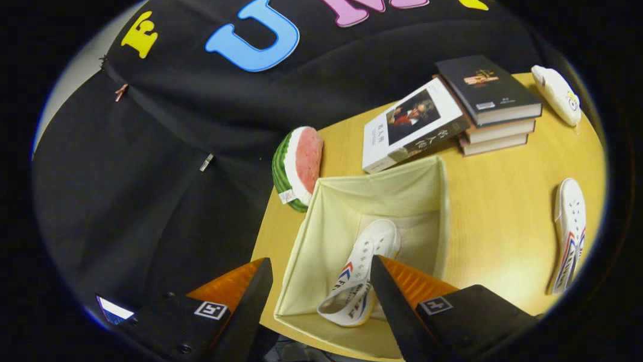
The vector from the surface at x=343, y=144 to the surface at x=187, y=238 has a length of 82.2 centimetres.
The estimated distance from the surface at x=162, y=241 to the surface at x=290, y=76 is 94.4 centimetres.
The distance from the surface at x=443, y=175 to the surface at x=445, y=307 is 16.7 centimetres.
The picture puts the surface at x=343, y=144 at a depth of 63.2 centimetres.
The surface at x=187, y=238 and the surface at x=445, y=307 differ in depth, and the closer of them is the surface at x=445, y=307.
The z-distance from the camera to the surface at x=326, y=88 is 65.5 centimetres.
